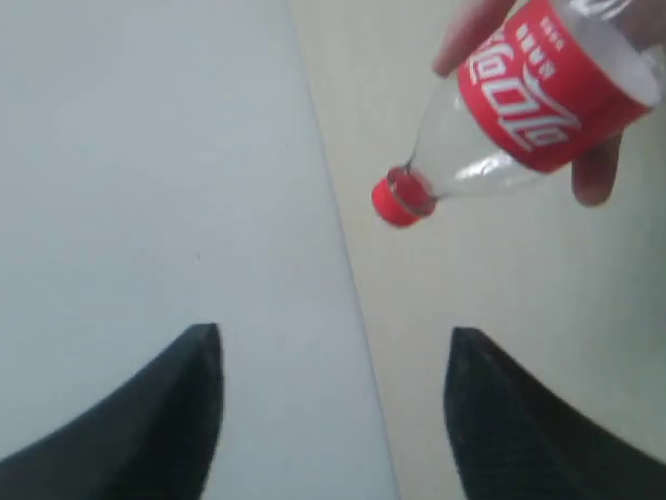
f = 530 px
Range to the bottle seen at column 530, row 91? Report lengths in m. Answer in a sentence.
The distance between the lens and the bottle seen at column 530, row 91 is 0.155m.
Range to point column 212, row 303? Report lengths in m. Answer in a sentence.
The distance between the lens and point column 212, row 303 is 0.505m.
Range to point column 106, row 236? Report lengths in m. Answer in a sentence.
The distance between the lens and point column 106, row 236 is 0.454m.
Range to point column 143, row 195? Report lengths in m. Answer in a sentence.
The distance between the lens and point column 143, row 195 is 0.473m.
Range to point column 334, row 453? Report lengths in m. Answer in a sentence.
The distance between the lens and point column 334, row 453 is 0.577m.
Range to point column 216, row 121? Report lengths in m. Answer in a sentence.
The distance between the lens and point column 216, row 121 is 0.514m.
